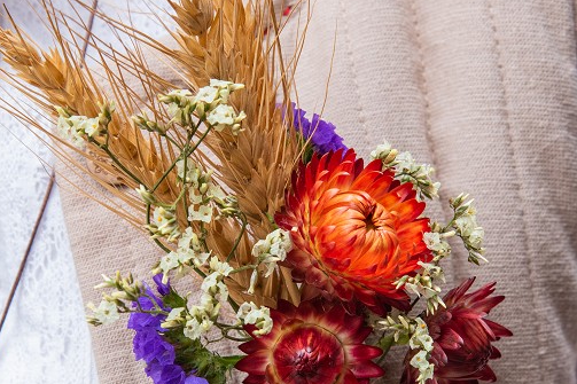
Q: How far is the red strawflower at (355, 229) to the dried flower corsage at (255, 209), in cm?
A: About 3.3 cm.
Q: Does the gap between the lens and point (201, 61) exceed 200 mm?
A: Yes.
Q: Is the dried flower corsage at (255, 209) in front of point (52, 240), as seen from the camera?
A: Yes.
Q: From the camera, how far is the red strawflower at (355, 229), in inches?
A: About 12.3 in.
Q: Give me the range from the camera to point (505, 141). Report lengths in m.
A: About 0.405 m.
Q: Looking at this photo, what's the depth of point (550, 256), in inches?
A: About 16.0 in.
